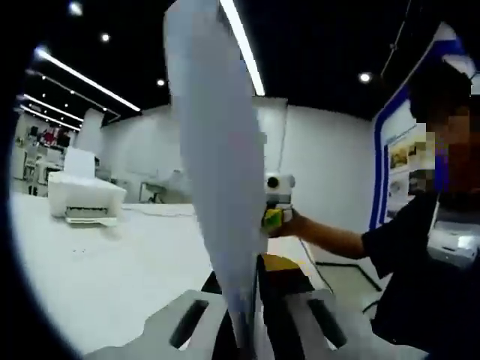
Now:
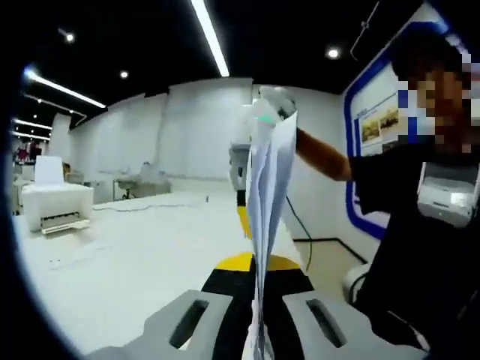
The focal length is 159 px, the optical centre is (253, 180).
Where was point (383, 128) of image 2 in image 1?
[411, 156]
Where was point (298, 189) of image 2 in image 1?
[324, 213]
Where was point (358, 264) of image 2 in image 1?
[374, 292]
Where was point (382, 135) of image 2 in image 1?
[409, 163]
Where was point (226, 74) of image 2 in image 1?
[262, 93]
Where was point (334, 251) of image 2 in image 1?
[353, 278]
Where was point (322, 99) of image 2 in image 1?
[353, 123]
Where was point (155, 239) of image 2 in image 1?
[184, 248]
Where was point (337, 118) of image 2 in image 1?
[367, 143]
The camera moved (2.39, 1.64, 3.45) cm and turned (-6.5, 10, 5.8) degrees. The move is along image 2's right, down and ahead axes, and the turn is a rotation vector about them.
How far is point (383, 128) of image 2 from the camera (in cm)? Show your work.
In image 1: (411, 156)
Lens distortion: too large to triangulate
Depth ≈ 117.1 cm
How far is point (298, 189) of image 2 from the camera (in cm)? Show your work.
In image 1: (324, 213)
Lens distortion: too large to triangulate
Depth ≈ 223.9 cm
